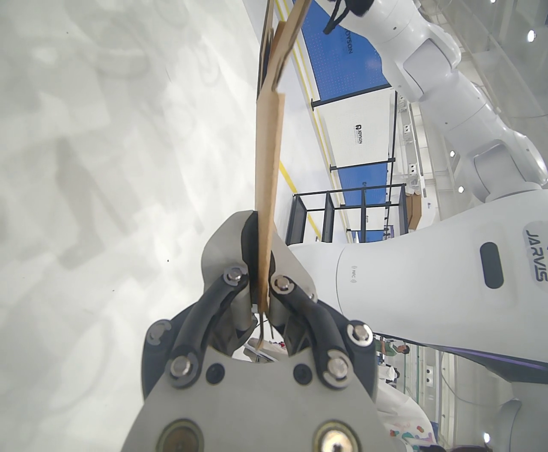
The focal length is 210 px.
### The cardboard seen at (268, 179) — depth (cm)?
8.3 cm

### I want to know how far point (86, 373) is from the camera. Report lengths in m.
0.170 m

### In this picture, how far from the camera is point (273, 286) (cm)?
8.7 cm

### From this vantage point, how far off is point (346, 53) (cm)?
246.4 cm

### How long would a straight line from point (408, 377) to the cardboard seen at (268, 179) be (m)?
6.376 m

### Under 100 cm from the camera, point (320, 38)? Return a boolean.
False

